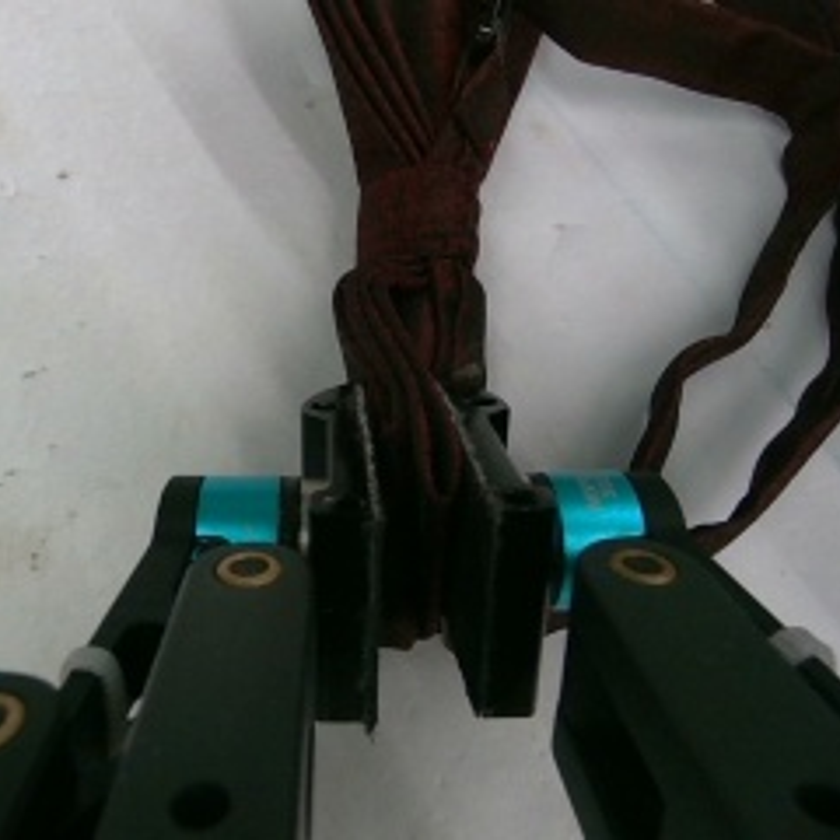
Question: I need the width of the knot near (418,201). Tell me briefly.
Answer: Something like 15mm.

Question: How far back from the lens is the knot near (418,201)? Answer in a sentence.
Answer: It's roughly 96mm from the lens.

